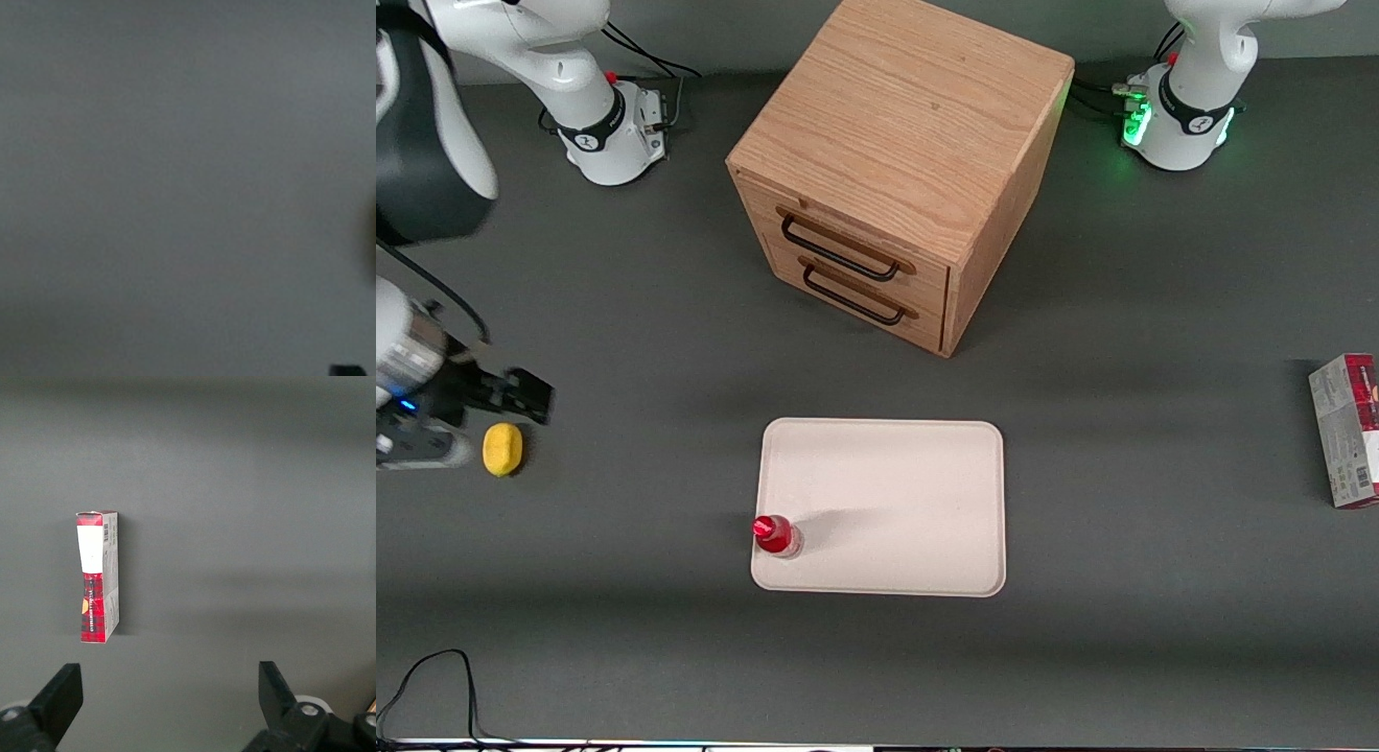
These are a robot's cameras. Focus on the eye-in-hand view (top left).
Q1. what depth is pixel (125, 290) at
In millimeters, please. Answer in a sentence.
A1. The depth of pixel (125, 290) is 522 mm.

Q2. Pixel (197, 111) — depth in millimeters? Answer in a sentence.
A2. The depth at pixel (197, 111) is 504 mm.

Q3. How far from the camera would you say pixel (67, 76) is in millimeters? Answer in a sentence.
A3. Along the camera's viewing axis, pixel (67, 76) is 492 mm out.

Q4. camera to pixel (58, 249) distance pls
In millimeters, please. Answer in a sentence.
A4. Relative to the camera, pixel (58, 249) sits at a depth of 512 mm.

Q5. Camera distance of pixel (144, 43) in millimeters? Answer in a sentence.
A5. Seen from the camera, pixel (144, 43) lies at a depth of 492 mm.

Q6. how far away is pixel (216, 342) from the camera in this shot
In millimeters, please. Answer in a sentence.
A6. Seen from the camera, pixel (216, 342) lies at a depth of 535 mm.

Q7. Can you tell how far pixel (321, 342) is from the camera in millimeters? Answer in a sentence.
A7. The distance from the camera to pixel (321, 342) is 543 mm.

